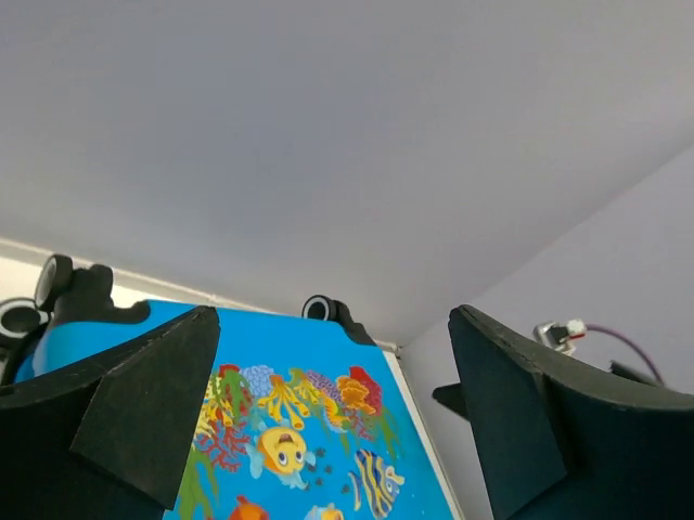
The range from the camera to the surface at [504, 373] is 0.098 metres.
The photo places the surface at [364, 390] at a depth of 0.484 metres.
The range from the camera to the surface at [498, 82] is 0.571 metres.
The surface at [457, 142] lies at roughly 0.632 metres from the camera.
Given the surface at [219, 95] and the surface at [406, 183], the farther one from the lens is the surface at [406, 183].
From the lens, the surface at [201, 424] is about 0.314 metres away.
